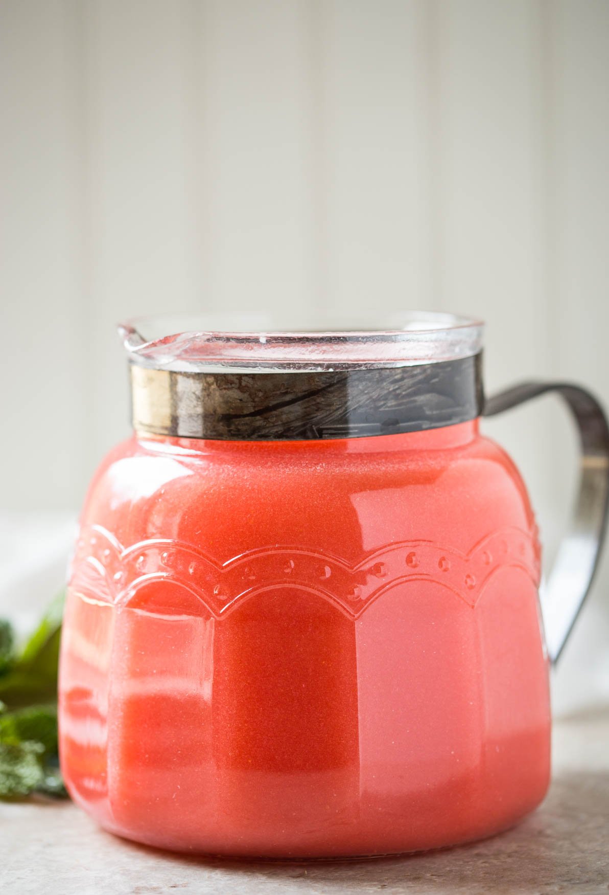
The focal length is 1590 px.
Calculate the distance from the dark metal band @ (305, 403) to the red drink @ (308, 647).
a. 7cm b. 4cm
a.
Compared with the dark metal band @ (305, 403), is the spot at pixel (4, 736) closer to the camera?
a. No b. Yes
a.
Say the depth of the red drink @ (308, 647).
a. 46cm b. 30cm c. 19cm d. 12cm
a.
